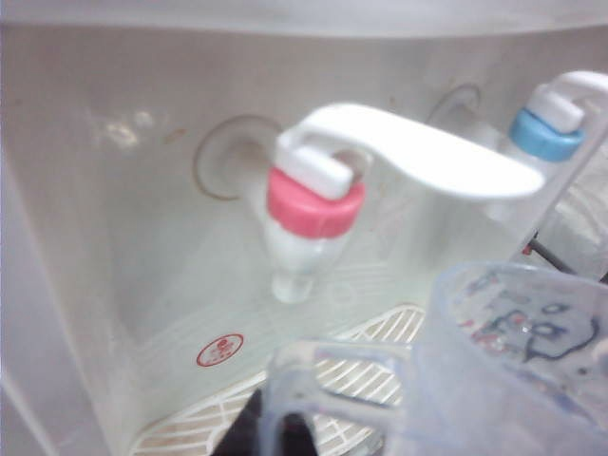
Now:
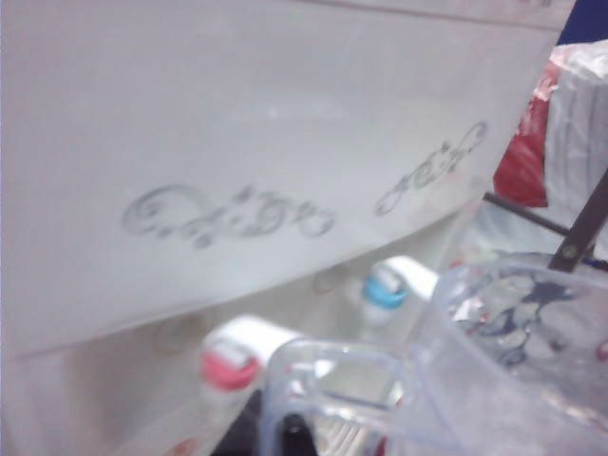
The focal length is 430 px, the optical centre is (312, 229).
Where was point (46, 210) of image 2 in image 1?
out of view
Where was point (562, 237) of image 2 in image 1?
out of view
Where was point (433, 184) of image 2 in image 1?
out of view
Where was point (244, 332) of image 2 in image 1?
[357, 116]
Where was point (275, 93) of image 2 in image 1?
out of view
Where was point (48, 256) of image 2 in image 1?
out of view
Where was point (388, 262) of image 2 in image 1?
[571, 75]
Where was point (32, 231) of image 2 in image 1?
out of view
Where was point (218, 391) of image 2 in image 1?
[297, 237]
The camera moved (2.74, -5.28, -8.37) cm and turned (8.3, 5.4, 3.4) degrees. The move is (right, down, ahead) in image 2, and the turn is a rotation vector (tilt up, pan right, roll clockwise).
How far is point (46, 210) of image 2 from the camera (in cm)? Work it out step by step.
In image 1: out of view, so can't triangulate
Depth ≈ 11.0 cm
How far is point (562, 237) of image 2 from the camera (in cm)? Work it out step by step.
In image 1: out of view, so can't triangulate
Depth ≈ 44.8 cm
